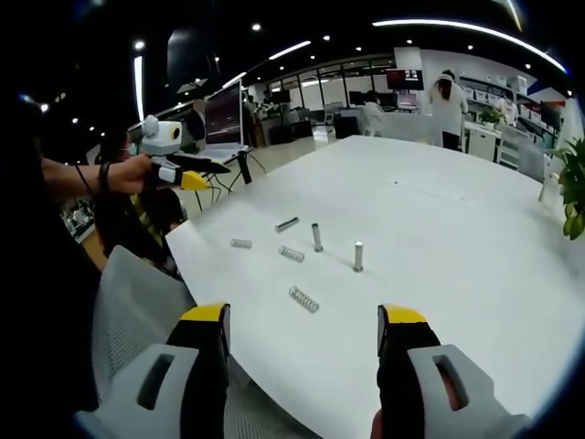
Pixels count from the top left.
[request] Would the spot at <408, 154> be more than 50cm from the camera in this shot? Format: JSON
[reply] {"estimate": true}
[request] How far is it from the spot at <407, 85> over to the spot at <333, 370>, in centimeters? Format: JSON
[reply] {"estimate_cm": 357.7}
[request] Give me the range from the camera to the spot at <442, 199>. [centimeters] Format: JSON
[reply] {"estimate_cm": 41.3}
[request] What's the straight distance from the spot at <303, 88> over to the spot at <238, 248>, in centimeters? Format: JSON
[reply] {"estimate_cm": 580.5}
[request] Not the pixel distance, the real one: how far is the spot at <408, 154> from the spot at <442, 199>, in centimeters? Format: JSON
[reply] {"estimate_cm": 41.7}
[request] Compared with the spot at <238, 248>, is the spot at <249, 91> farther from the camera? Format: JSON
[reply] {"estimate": true}
